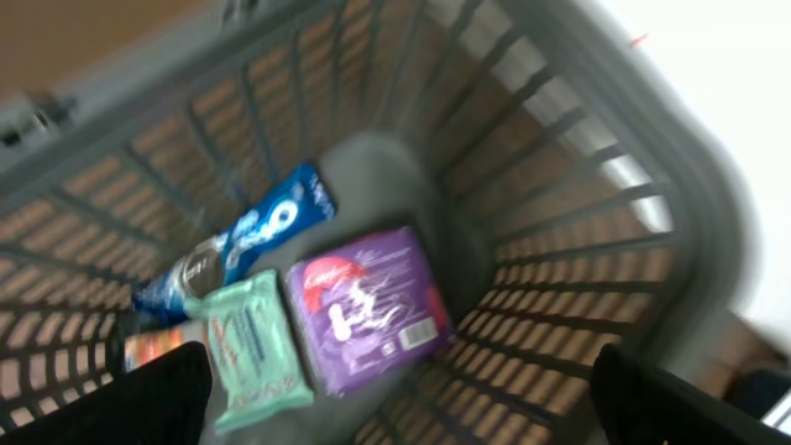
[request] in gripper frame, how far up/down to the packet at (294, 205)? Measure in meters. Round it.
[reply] 0.09 m down.
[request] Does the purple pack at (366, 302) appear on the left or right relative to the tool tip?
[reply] Left.
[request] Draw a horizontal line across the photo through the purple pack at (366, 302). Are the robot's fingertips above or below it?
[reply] Below.
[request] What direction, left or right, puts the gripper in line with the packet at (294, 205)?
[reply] Left.
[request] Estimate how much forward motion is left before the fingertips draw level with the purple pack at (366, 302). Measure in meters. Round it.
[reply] Roughly 0.22 m.
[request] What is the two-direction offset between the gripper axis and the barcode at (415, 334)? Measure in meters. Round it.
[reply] 0.02 m right / 0.18 m down.
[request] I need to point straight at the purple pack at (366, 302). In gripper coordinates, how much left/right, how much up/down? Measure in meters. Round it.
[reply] 0.03 m left / 0.15 m down.
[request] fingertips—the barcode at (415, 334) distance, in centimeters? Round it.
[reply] Roughly 28 cm.
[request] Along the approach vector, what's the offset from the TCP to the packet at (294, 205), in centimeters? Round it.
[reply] Roughly 29 cm.
